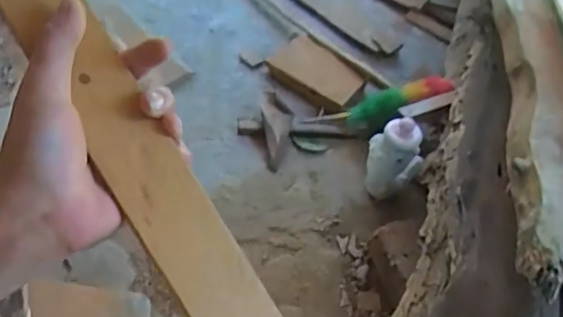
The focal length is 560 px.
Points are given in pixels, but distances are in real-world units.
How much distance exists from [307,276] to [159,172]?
0.96 m

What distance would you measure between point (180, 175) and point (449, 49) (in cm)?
161.4

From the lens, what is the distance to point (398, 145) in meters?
1.25

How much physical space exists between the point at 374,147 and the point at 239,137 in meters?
0.39

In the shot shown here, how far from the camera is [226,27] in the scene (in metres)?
1.84

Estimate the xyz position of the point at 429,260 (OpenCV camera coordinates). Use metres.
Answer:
(0.277, 0.191, 1.045)

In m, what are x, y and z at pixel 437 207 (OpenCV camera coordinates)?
(0.322, 0.101, 1.156)

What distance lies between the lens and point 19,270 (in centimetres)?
27.0

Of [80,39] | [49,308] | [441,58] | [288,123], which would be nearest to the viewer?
[80,39]

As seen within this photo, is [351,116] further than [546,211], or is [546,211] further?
[351,116]

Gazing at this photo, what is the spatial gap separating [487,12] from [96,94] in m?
1.54

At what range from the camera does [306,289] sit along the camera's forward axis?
1.21 meters

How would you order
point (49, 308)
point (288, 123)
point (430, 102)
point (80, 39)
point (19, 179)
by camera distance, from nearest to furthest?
point (19, 179), point (80, 39), point (49, 308), point (430, 102), point (288, 123)

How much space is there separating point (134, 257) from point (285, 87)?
70.5 cm

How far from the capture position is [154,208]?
11.93 inches

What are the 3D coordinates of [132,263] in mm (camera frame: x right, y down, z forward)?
(-328, 232, 1234)

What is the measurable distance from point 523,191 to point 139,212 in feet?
2.24

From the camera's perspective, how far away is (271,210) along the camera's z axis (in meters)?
1.31

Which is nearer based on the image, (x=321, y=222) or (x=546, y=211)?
(x=546, y=211)

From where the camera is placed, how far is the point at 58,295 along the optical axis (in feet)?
1.90

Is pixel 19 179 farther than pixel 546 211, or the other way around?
pixel 546 211

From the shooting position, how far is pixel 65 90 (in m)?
0.28

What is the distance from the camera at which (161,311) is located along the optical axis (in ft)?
3.79
